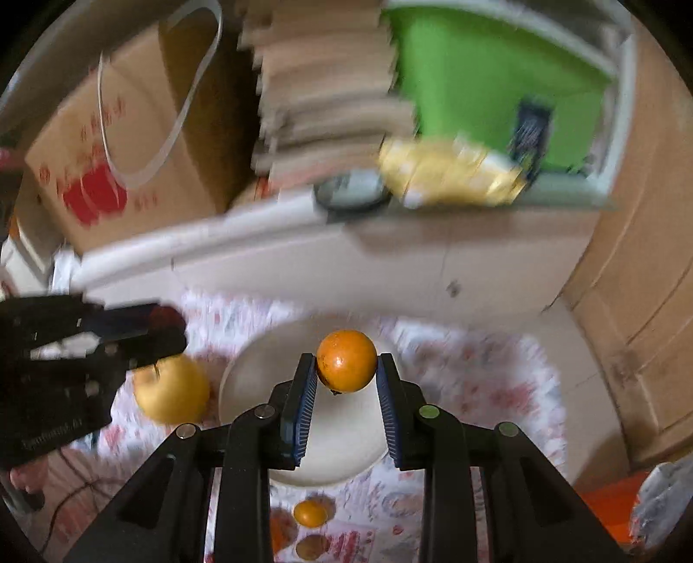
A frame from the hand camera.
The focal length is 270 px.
- How far should the jaws open to grab the small orange at pixel (347,356)?
- approximately 0.03 metres
- How far apart are the small orange at pixel (347,356) and the patterned cloth at pixel (487,378) in real space, point to point?
- approximately 0.22 metres
- Determine whether the small orange at pixel (347,356) or the patterned cloth at pixel (487,378) is closer to the camera.
- the small orange
